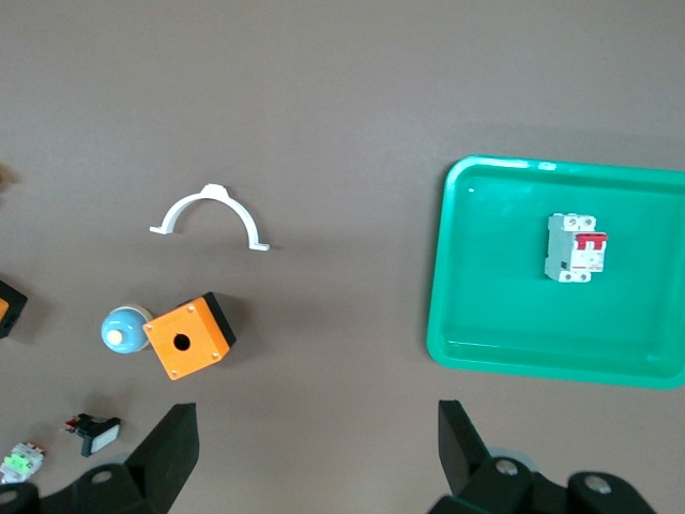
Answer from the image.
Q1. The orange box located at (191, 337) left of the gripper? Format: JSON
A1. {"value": true}

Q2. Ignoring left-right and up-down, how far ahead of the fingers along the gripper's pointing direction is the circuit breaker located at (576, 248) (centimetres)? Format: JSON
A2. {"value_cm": 28.8}

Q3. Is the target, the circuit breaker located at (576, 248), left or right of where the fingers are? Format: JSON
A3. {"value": "right"}

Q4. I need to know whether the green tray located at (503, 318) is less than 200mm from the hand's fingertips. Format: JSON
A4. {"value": false}

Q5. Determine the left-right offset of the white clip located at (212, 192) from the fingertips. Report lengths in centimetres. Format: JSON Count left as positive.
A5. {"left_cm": 15.2}

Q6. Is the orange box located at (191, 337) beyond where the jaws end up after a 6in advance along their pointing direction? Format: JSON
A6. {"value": true}

